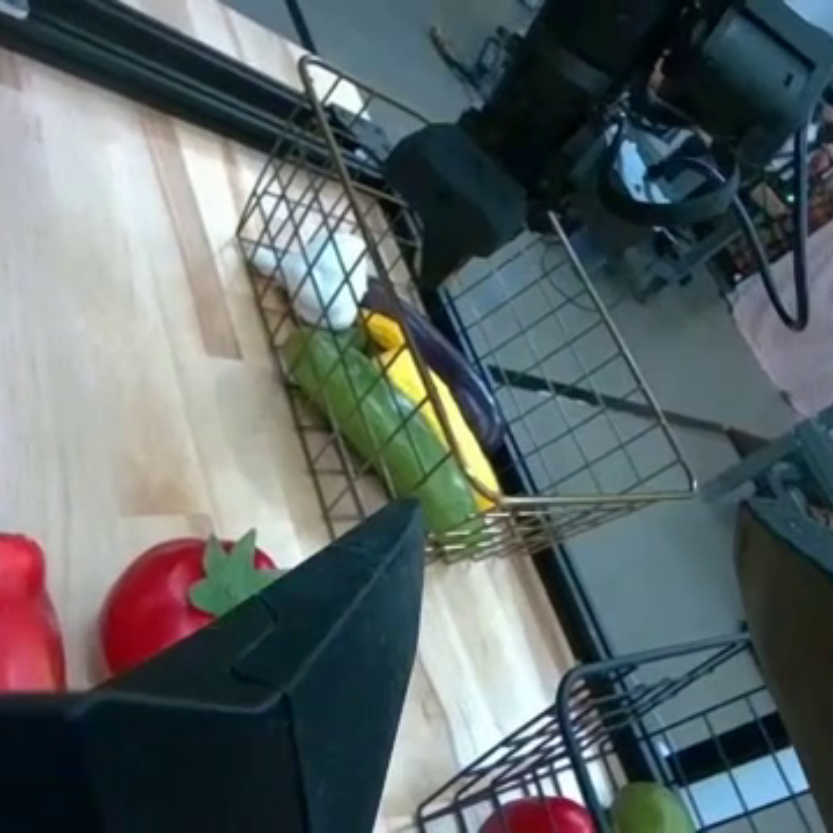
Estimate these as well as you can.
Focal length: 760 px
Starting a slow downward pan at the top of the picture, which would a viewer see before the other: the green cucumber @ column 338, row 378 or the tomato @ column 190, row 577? the green cucumber
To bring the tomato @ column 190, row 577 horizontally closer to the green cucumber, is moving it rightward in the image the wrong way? no
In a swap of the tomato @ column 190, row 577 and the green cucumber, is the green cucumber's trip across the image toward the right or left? left
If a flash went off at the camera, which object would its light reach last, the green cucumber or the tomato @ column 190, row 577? the green cucumber
